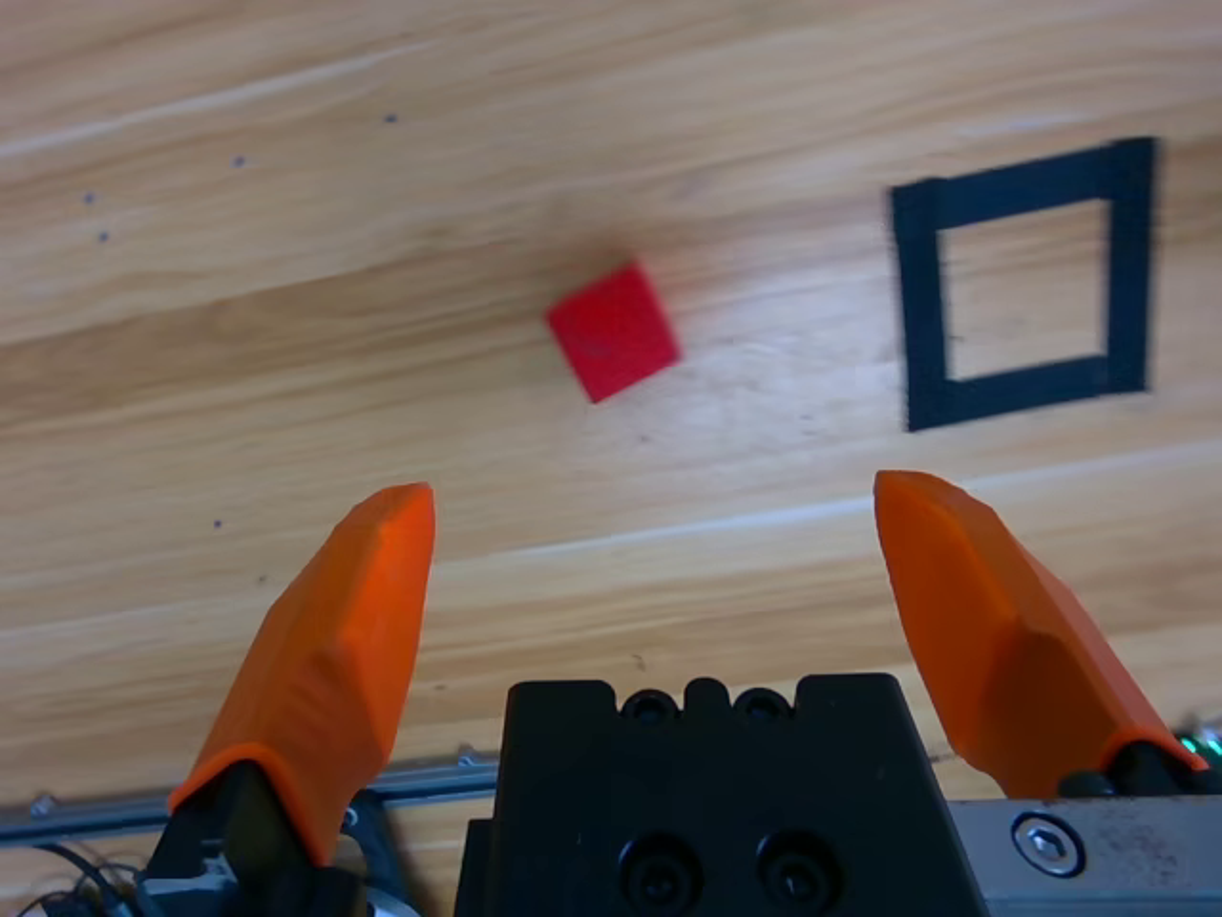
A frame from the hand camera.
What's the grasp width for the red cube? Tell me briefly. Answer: Maybe 0.039 m.
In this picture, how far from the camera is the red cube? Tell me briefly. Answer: I'd estimate 0.280 m.
